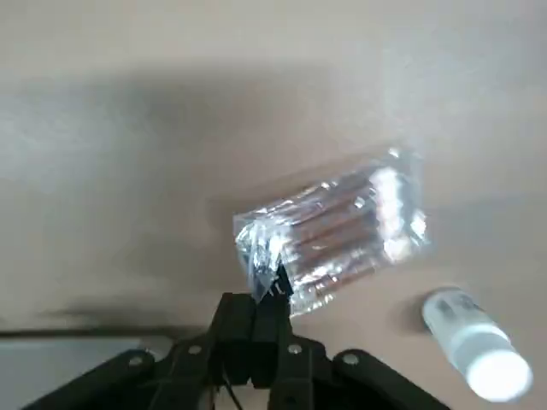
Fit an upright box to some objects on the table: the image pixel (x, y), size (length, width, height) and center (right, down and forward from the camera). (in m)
white bottle: [470, 340]; [0.031, 0.031, 0.058]; [0.112, 0.077, 0.189] m

